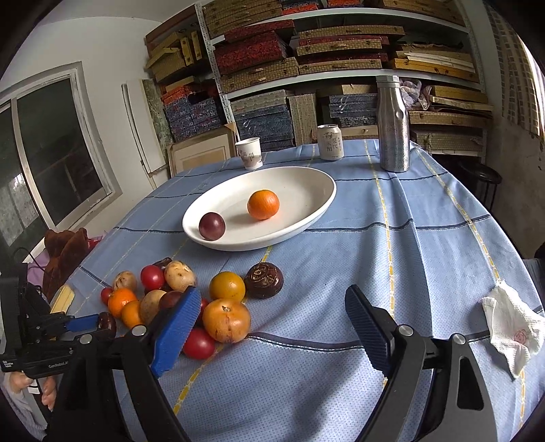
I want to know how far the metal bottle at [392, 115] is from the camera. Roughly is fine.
I'd estimate 13 in.
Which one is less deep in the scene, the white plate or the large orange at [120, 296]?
The large orange is nearer.
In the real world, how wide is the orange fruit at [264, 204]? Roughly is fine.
2 in, roughly.
